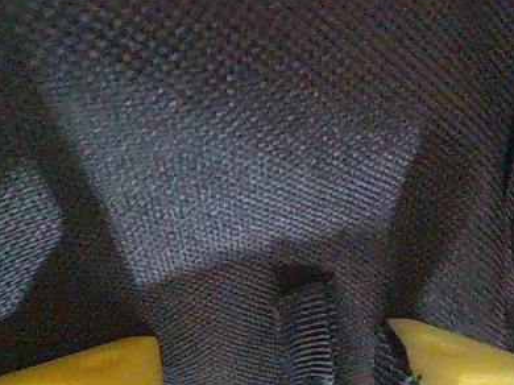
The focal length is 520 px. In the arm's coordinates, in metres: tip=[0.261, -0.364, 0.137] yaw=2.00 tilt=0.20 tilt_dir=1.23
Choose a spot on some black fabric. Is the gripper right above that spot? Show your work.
Black fabric: at (161, 75)
Spot straight below the gripper: (269, 348)
Gap right in the picture ≈ -0.012 m
Gap up in the picture ≈ 0.052 m
Picture right, in the arm's axes = (cos(yaw), sin(yaw)) = (cos(2.00), sin(2.00)) = (-0.416, 0.909)
Picture up, in the arm's axes = (-sin(yaw), cos(yaw)) = (-0.909, -0.416)
Move = gap right × picture right + gap up × picture up = -0.012 × (-0.416, 0.909) + 0.052 × (-0.909, -0.416) = (-0.042, -0.033) m
New position = tip + move = (0.261, -0.364) + (-0.042, -0.033) = (0.219, -0.397) m
Distance to move = √((-0.042)² + (-0.033)²) = 0.053 m
Lined up (within 0.02 m)? 0.053 ≥ 0.02, so no
